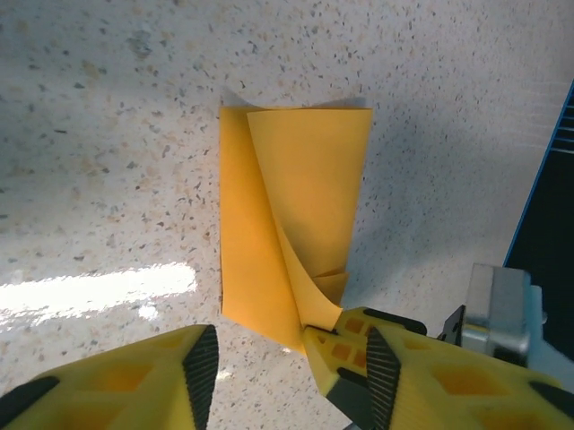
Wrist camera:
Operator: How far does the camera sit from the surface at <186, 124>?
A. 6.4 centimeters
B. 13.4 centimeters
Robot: B
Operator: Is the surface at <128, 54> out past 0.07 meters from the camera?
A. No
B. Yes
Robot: B
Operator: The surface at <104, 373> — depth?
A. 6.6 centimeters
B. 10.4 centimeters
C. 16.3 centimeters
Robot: A
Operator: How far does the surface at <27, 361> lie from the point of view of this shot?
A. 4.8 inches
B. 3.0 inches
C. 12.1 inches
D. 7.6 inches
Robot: A
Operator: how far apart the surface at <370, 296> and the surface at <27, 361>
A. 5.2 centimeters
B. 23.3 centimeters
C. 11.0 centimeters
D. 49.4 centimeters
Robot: B
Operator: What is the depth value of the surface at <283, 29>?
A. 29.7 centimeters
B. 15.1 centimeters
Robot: B
